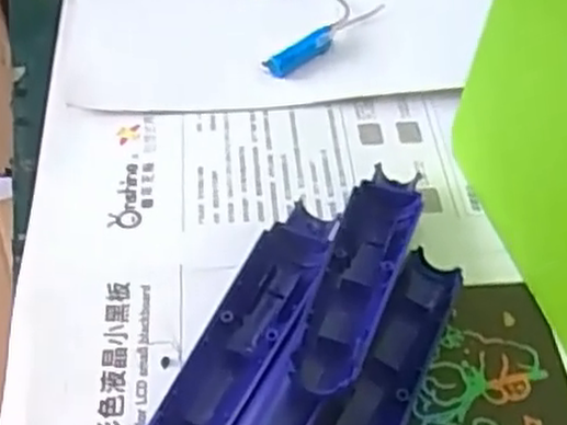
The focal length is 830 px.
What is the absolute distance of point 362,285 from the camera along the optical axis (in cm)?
40.6

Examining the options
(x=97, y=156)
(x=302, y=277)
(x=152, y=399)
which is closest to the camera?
(x=152, y=399)

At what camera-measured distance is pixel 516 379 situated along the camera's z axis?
0.40 metres

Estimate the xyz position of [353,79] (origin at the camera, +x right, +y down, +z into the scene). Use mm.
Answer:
(48, -92, 575)

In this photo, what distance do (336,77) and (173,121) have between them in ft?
0.40

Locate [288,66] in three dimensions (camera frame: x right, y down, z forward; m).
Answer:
(0.004, -0.096, 0.550)

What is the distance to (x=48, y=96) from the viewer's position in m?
0.50

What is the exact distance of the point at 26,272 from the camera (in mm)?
431

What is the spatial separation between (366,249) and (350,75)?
0.17 metres

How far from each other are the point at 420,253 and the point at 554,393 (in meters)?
0.10

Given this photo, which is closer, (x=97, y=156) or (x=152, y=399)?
(x=152, y=399)

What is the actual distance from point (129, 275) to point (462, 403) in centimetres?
17.9

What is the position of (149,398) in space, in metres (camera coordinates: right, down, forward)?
(-0.063, 0.088, 0.388)

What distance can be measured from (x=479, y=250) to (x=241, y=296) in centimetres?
13.4

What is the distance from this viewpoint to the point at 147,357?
0.40m

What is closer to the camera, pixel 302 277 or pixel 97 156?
pixel 302 277

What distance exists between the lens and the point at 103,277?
42.8 centimetres

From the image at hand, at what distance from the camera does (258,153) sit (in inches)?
19.64

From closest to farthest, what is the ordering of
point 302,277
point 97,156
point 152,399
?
point 152,399 → point 302,277 → point 97,156

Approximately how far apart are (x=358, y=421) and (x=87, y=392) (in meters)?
0.13

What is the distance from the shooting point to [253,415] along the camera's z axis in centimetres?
36.1

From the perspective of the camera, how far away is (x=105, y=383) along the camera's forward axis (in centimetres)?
39.0
